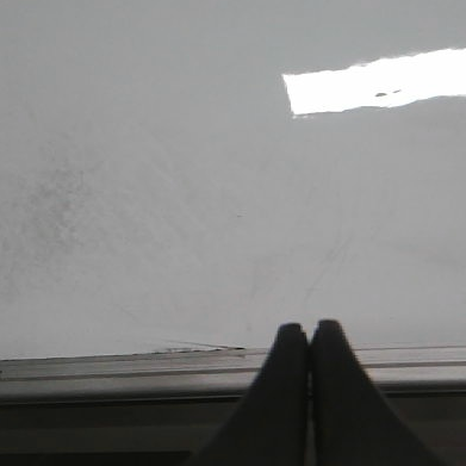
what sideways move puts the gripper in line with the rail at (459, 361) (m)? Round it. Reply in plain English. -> The lateral shift required before the jaws line up with the rail at (459, 361) is 0.07 m to the right.
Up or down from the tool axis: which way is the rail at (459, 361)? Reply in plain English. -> In the tool frame, pointing straight at the rail at (459, 361) requires the gripper to move down.
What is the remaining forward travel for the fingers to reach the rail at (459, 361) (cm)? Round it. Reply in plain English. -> Along the gripper's pointing direction, the rail at (459, 361) lies ahead of the fingertips by 12 cm.
